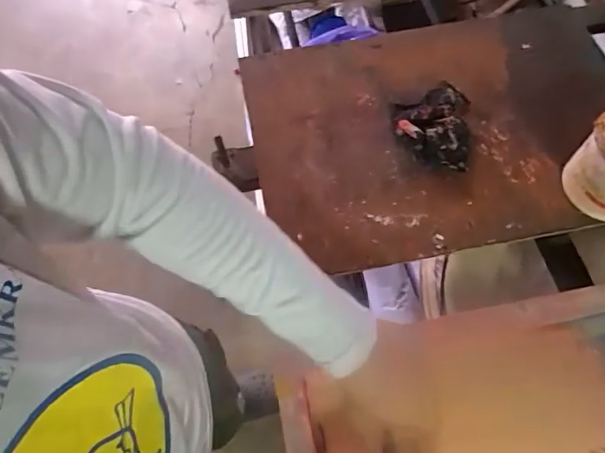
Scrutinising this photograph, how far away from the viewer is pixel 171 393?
39.6cm

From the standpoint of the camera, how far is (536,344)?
57.0 centimetres

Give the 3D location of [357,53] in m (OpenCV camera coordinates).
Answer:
(0.092, -0.294, 0.744)

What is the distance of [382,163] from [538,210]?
22.1 cm

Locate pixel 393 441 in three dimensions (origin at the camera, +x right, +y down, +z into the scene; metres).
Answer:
(0.080, 0.187, 0.435)

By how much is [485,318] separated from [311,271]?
0.867 ft

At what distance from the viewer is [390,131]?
69.2cm

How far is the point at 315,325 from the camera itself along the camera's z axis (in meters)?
0.405

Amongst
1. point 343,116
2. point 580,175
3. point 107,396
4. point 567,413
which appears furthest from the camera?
point 343,116

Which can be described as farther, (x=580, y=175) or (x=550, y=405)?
(x=580, y=175)

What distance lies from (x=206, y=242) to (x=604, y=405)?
493mm

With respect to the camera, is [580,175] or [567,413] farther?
[580,175]

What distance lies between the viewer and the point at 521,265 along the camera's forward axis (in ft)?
3.561

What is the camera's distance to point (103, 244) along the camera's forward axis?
135.4cm

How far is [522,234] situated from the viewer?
642mm

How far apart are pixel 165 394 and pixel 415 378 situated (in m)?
0.289

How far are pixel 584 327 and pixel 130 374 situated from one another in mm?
532

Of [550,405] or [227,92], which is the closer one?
[550,405]

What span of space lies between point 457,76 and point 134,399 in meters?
0.649

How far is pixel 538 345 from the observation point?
22.42 inches

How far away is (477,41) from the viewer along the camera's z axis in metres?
0.754

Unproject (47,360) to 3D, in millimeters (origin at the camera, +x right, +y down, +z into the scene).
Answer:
(-134, 69, 245)

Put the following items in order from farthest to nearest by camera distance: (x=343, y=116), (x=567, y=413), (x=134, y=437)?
(x=343, y=116)
(x=567, y=413)
(x=134, y=437)
